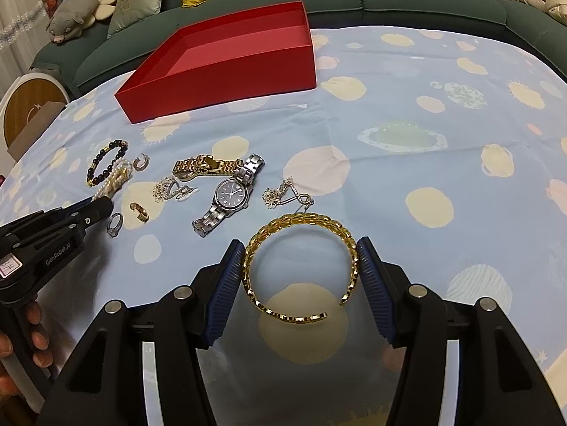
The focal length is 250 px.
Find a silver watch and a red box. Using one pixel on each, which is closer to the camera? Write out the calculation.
Silver watch: pixel (233, 191), depth ≈ 17.3 cm
Red box: pixel (206, 73), depth ≈ 22.7 cm
Depths: 17.3 < 22.7
Closer: silver watch
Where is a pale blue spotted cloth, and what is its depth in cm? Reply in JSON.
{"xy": [451, 149], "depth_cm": 17.6}
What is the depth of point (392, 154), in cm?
17.9
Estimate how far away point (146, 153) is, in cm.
22.6
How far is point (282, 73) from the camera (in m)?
0.234
